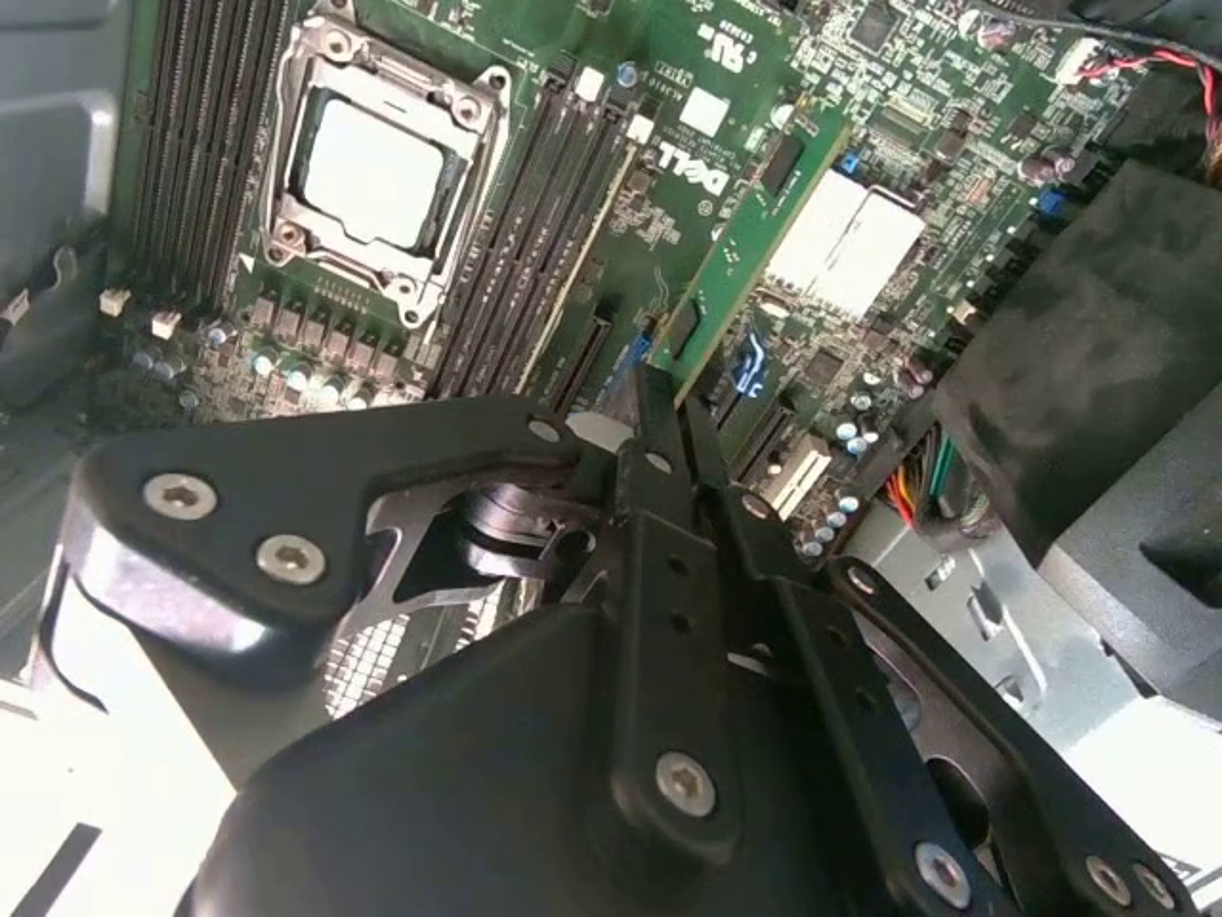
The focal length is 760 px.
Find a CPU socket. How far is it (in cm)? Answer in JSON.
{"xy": [388, 148], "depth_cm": 26.0}
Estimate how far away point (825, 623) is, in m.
0.098
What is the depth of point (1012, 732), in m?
0.099
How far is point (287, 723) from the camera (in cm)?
7.1
